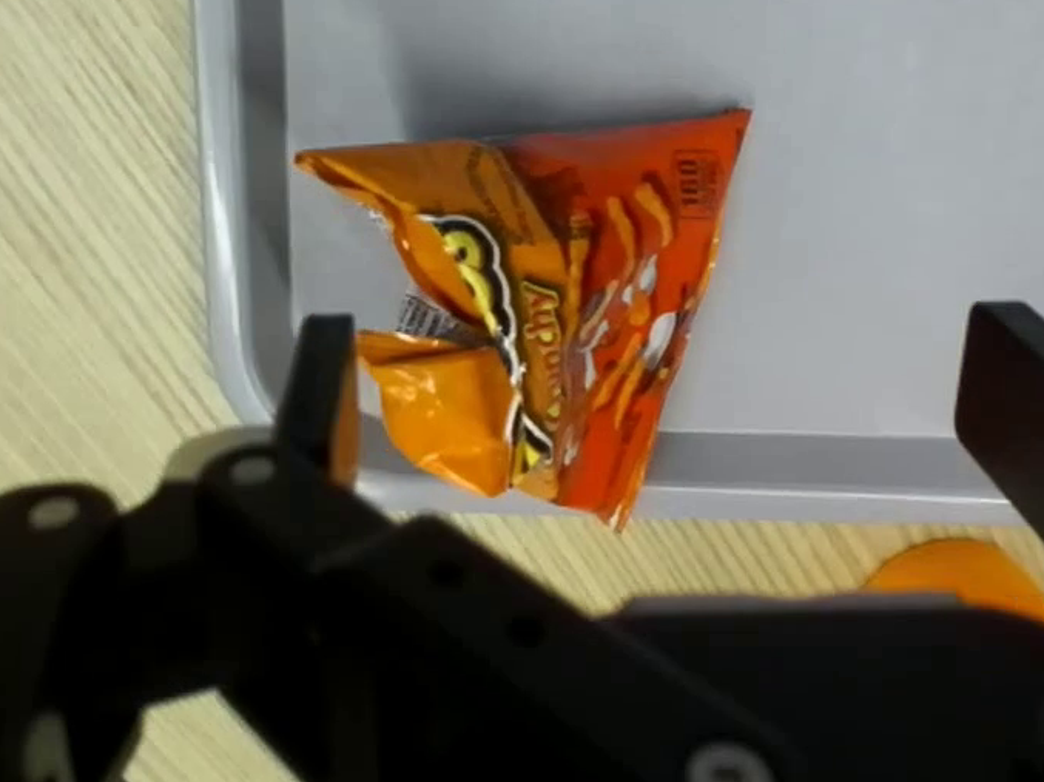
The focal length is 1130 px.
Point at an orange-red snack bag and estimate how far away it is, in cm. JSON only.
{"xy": [551, 225], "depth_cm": 24.6}
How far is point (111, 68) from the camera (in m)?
0.292
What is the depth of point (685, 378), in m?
0.325
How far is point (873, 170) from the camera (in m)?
0.301
